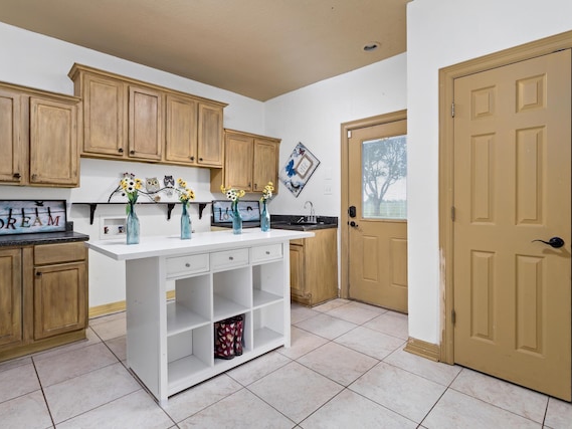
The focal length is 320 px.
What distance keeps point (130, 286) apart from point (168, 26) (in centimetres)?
223

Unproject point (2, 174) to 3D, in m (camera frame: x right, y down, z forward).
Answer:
(-2.24, -0.32, 2.51)

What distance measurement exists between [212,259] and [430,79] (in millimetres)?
2040

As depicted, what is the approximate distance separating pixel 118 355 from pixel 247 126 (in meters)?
3.34

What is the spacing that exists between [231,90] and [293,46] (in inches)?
57.9

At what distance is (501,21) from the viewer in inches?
81.7

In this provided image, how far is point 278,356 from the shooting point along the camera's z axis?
2.43m

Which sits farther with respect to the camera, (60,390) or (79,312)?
(79,312)

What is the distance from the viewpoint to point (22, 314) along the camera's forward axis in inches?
94.5

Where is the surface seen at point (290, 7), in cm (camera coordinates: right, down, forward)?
(3, -165, 255)

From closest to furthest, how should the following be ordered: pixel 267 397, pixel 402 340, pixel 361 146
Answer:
pixel 267 397 → pixel 402 340 → pixel 361 146

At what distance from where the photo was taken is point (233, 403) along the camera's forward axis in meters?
1.85

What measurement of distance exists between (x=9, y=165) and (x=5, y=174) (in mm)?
78

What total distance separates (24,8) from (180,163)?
1.74 metres

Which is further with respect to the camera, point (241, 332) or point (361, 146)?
point (361, 146)

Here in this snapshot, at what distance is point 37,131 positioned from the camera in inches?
104

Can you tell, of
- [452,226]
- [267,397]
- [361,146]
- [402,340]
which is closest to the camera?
[267,397]

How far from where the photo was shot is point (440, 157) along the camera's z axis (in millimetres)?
2323

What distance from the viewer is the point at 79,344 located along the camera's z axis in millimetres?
2659

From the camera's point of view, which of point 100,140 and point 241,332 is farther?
point 100,140

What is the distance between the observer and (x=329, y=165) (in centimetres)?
403

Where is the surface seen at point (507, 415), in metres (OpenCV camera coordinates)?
(1.21, 1.10, 1.76)

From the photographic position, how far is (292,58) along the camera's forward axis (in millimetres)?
3448
